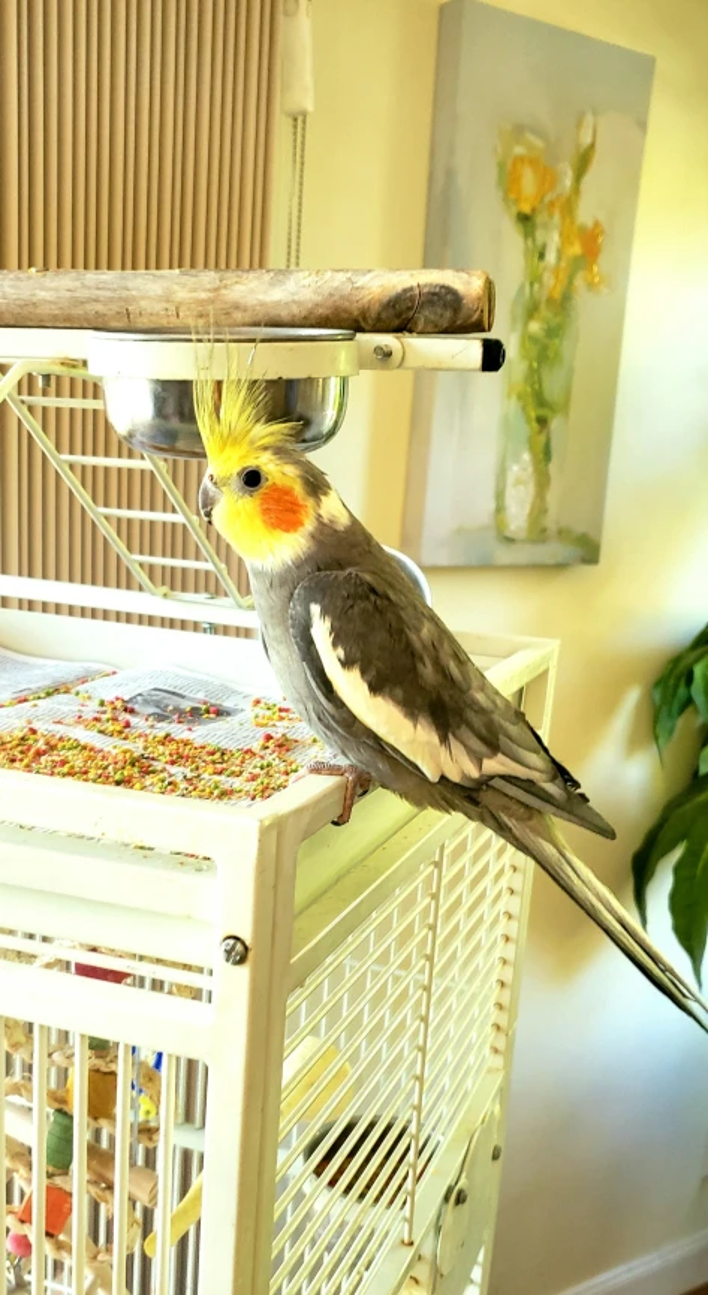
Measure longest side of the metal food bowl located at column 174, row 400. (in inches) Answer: 4.5 in
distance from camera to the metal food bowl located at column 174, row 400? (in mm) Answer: 656 mm
